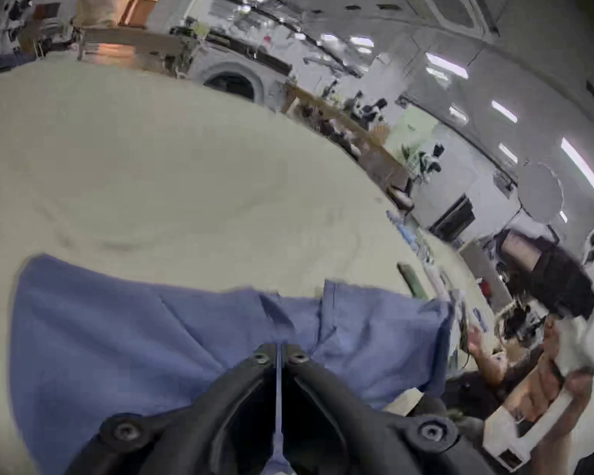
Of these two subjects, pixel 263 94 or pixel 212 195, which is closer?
pixel 212 195

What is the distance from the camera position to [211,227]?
21.5cm

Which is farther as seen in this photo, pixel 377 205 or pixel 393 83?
pixel 393 83

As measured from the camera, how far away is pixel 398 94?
526.1 centimetres

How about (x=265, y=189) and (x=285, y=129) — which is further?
(x=285, y=129)

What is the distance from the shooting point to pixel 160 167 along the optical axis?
9.05 inches

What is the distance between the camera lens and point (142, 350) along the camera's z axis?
0.095m

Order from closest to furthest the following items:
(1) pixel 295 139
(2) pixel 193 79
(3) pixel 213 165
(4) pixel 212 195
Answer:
1. (4) pixel 212 195
2. (3) pixel 213 165
3. (1) pixel 295 139
4. (2) pixel 193 79

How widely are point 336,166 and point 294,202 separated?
45.3 centimetres

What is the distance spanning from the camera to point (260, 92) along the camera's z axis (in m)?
1.172

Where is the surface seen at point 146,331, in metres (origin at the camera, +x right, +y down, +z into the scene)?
(-0.093, 0.059, 0.105)

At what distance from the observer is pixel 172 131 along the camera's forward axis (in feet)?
0.993

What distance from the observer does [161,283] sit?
5.62 inches

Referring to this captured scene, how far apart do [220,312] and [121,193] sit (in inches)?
6.31

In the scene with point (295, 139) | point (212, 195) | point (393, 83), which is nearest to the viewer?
point (212, 195)

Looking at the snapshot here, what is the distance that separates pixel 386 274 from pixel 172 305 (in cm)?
37.3

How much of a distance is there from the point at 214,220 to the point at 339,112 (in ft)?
5.056

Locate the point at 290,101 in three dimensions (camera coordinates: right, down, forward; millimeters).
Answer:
(-26, -941, 1314)

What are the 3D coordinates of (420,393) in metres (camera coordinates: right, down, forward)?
(0.196, 0.233, 0.241)

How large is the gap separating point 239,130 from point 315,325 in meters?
0.470

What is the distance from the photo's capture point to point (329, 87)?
5354 mm

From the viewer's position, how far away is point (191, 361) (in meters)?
0.108

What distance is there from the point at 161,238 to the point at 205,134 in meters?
0.282
